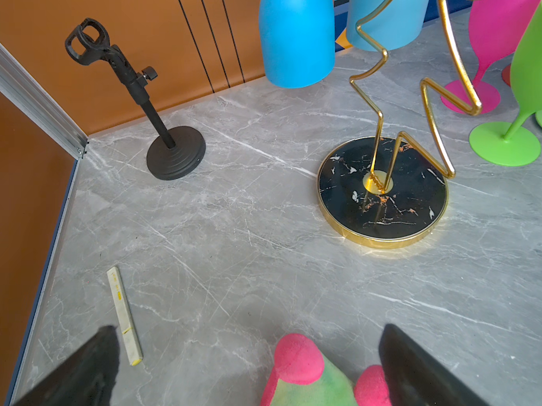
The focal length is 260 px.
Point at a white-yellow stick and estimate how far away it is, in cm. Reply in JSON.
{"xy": [114, 278], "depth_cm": 37.4}
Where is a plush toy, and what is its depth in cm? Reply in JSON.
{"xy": [310, 397], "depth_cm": 21.2}
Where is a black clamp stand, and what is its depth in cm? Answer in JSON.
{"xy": [177, 149], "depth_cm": 46.6}
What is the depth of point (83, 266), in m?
0.407
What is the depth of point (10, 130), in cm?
47.9
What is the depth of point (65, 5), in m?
0.440
